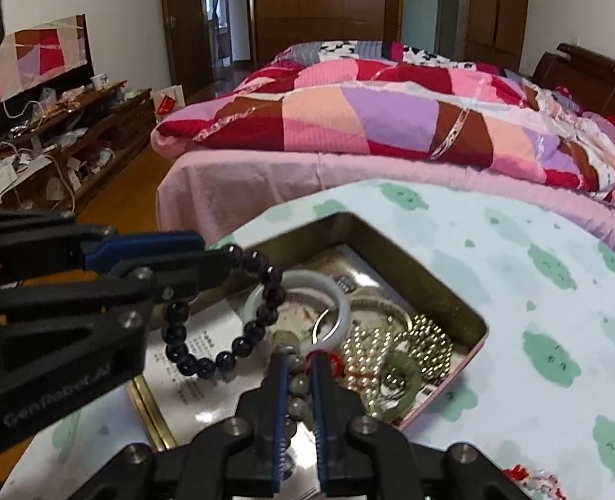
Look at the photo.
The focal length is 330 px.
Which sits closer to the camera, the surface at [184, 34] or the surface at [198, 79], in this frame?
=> The surface at [184, 34]
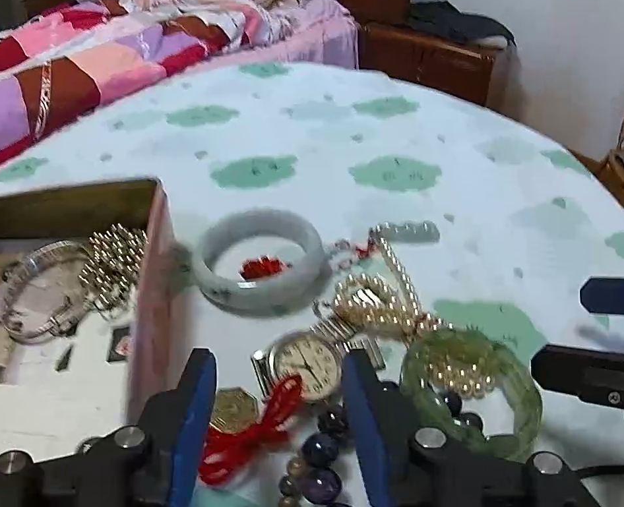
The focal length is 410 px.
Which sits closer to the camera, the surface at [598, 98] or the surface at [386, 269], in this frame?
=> The surface at [386, 269]
